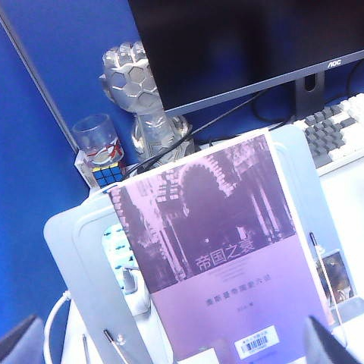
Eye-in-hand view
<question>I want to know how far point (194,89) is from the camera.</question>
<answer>Roughly 59.2 centimeters.</answer>
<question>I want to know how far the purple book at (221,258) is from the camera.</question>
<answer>Roughly 31.3 centimeters.</answer>
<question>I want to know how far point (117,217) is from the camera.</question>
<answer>Roughly 31.6 centimeters.</answer>
